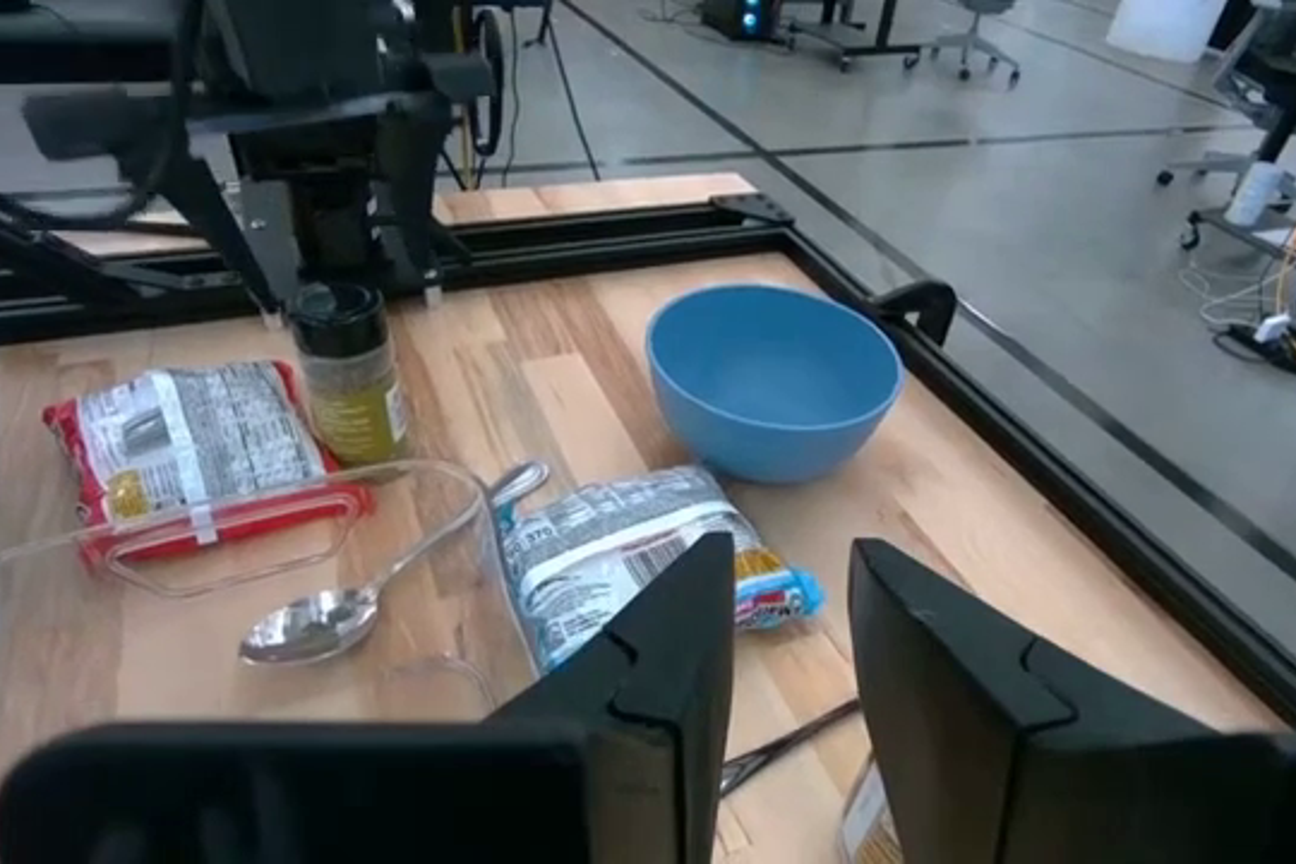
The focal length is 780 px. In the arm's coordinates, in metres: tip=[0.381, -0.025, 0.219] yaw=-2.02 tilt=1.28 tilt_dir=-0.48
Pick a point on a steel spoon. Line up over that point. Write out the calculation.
Steel spoon: at (308, 632)
Going straight down, the gripper lands: below the image
Gap right in the image ≈ -0.169 m
Gap up in the image ≈ 0.142 m
Image right, in the arm's axes = (cos(yaw), sin(yaw)) = (cos(-2.02), sin(-2.02)) = (-0.434, -0.901)
Image up, in the arm's axes = (-sin(yaw), cos(yaw)) = (0.901, -0.434)
Move = gap right · image right + gap up · image up = -0.169 · (-0.434, -0.901) + 0.142 · (0.901, -0.434) = (0.201, 0.091) m
Target = tip + move = (0.381, -0.025) + (0.201, 0.091) = (0.582, 0.066) m
Distance to move = √(0.201² + 0.091²) = 0.221 m
Lined up to begin with (within 0.02 m)? 0.221 ≥ 0.02, so no
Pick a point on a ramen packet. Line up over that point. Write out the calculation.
Ramen packet: at (591, 548)
Going straight down, the gripper lands: below the image
Gap right in the image ≈ -0.052 m
Gap up in the image ≈ 0.179 m
Image right, in the arm's axes = (cos(yaw), sin(yaw)) = (cos(-2.02), sin(-2.02)) = (-0.434, -0.901)
Image up, in the arm's axes = (-sin(yaw), cos(yaw)) = (0.901, -0.434)
Move = gap right · image right + gap up · image up = -0.052 · (-0.434, -0.901) + 0.179 · (0.901, -0.434) = (0.184, -0.031) m
Target = tip + move = (0.381, -0.025) + (0.184, -0.031) = (0.565, -0.056) m
Distance to move = √(0.184² + (-0.031)²) = 0.187 m
Lined up to begin with (within 0.02 m)? 0.187 ≥ 0.02, so no
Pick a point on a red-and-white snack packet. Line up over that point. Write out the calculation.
Red-and-white snack packet: at (190, 435)
Going straight down, the gripper lands: below the image
Gap right in the image ≈ -0.262 m
Gap up in the image ≈ 0.237 m
Image right, in the arm's axes = (cos(yaw), sin(yaw)) = (cos(-2.02), sin(-2.02)) = (-0.434, -0.901)
Image up, in the arm's axes = (-sin(yaw), cos(yaw)) = (0.901, -0.434)
Move = gap right · image right + gap up · image up = -0.262 · (-0.434, -0.901) + 0.237 · (0.901, -0.434) = (0.327, 0.133) m
Target = tip + move = (0.381, -0.025) + (0.327, 0.133) = (0.708, 0.108) m
Distance to move = √(0.327² + 0.133²) = 0.353 m
Lined up to begin with (within 0.02 m)? 0.353 ≥ 0.02, so no
